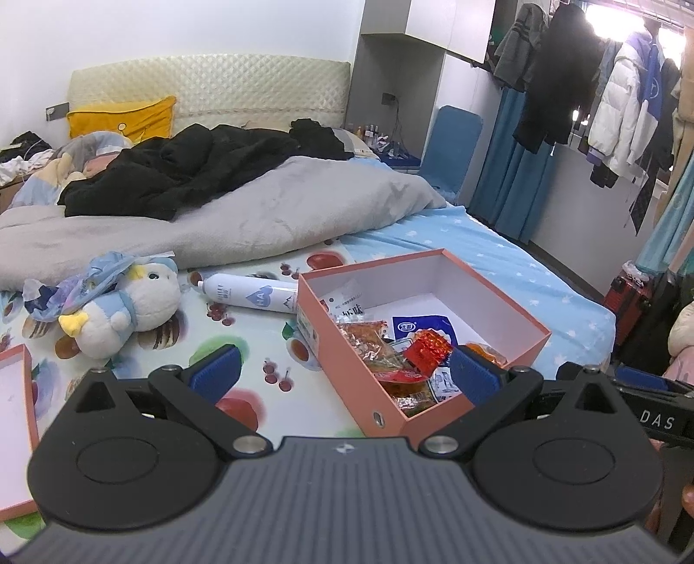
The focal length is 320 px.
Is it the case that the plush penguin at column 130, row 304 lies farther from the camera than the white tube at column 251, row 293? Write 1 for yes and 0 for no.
0
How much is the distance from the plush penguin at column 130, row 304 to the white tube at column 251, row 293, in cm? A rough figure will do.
Approx. 23 centimeters.
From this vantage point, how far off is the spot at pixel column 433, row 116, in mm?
Approx. 1915 millimeters.
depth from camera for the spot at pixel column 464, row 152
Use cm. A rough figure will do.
Approx. 179 centimeters.
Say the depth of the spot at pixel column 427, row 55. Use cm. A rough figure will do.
Approx. 176 centimeters.
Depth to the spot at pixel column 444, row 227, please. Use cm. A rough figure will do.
Approx. 105 centimeters.
